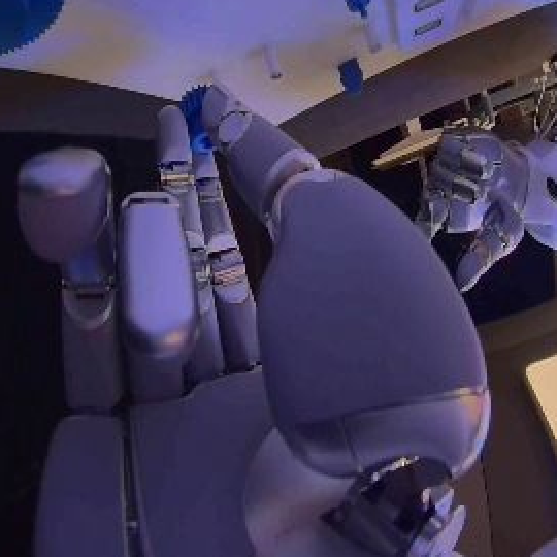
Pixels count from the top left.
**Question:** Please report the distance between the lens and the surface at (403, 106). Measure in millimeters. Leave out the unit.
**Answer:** 416

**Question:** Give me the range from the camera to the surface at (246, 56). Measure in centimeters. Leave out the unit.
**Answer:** 15.8

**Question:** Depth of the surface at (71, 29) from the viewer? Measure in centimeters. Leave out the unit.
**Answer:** 8.1

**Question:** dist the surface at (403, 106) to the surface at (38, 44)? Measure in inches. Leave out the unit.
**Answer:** 19.7

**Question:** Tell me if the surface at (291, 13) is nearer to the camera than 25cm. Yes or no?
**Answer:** Yes.

